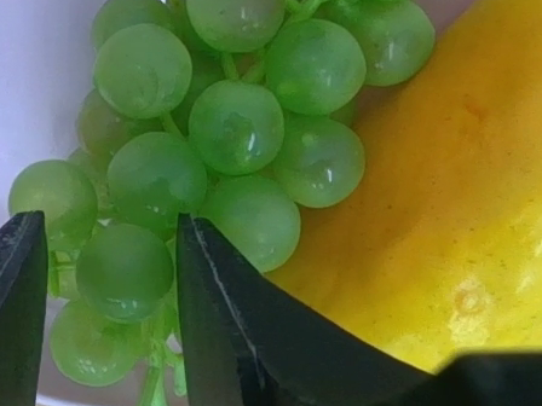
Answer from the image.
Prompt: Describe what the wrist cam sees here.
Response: A bunch of green grapes lies beside a large, shiny yellow object on a pale surface, with dark gripper fingers reaching in from the bottom.

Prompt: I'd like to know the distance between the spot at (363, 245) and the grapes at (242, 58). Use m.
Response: 0.043

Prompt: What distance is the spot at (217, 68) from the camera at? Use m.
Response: 0.155

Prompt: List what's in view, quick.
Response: green grapes, large yellow object, black gripper fingers

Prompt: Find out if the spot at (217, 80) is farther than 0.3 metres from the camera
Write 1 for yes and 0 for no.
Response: 0

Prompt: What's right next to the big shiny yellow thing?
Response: a bunch of green grapes

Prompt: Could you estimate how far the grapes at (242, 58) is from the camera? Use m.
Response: 0.155

